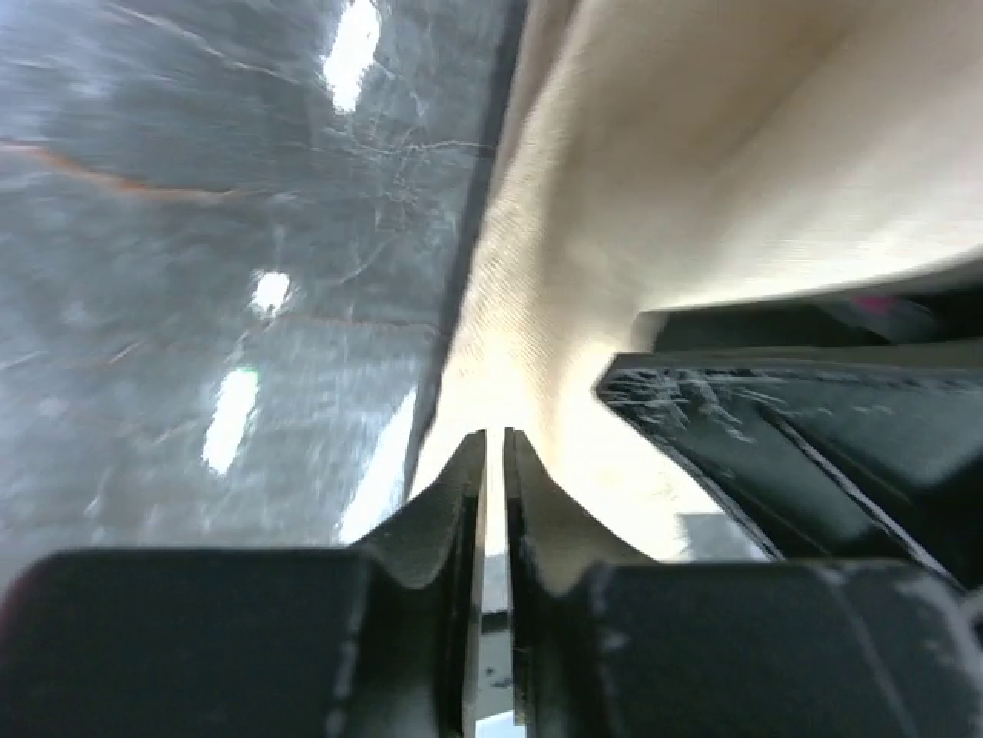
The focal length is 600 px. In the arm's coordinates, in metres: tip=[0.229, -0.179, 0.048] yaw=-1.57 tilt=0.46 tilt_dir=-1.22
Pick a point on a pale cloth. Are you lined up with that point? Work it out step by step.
Pale cloth: at (708, 152)
Spot straight below the gripper: (436, 353)
Error right in the image ~ 0.085 m
Error up in the image ~ 0.046 m
Image right, in the arm's axes = (cos(yaw), sin(yaw)) = (cos(-1.57), sin(-1.57)) = (0.001, -1.000)
Image up, in the arm's axes = (-sin(yaw), cos(yaw)) = (1.000, 0.001)
Move = error right * image right + error up * image up = 0.085 * (0.001, -1.000) + 0.046 * (1.000, 0.001) = (0.046, -0.085) m
Target = tip + move = (0.229, -0.179) + (0.046, -0.085) = (0.275, -0.264) m
Length of the move = sqrt(0.046**2 + (-0.085)**2) = 0.097 m
Lined up (within 0.02 m)? 0.097 >= 0.02, so no
